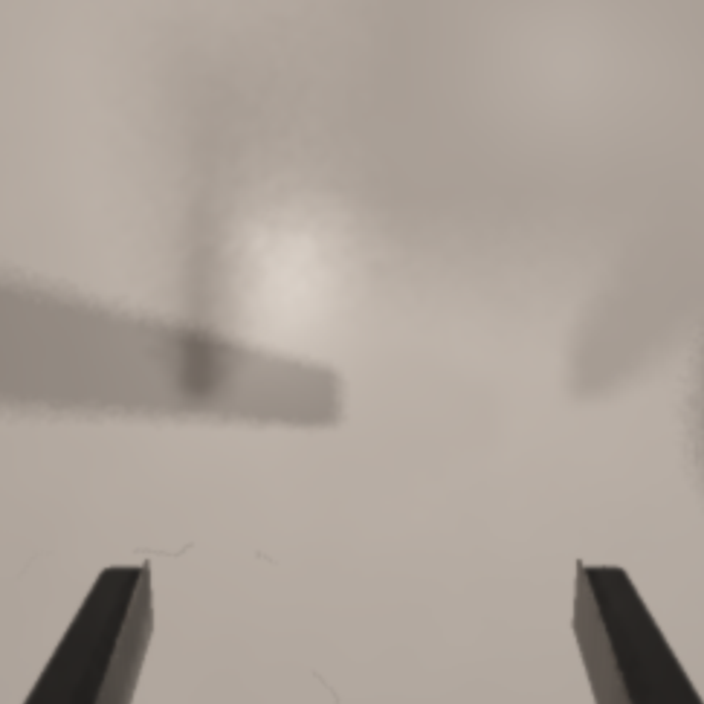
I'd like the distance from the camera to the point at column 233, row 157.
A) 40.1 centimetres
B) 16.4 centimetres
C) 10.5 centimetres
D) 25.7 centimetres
B
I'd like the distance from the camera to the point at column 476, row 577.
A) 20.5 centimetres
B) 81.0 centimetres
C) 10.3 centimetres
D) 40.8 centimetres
A
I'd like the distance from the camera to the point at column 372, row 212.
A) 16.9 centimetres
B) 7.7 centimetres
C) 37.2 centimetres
A
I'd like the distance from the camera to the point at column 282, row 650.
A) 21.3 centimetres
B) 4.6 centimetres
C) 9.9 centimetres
A
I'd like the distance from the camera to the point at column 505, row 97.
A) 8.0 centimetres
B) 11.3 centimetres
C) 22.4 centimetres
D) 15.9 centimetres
D
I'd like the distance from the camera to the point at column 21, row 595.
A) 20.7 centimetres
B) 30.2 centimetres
A
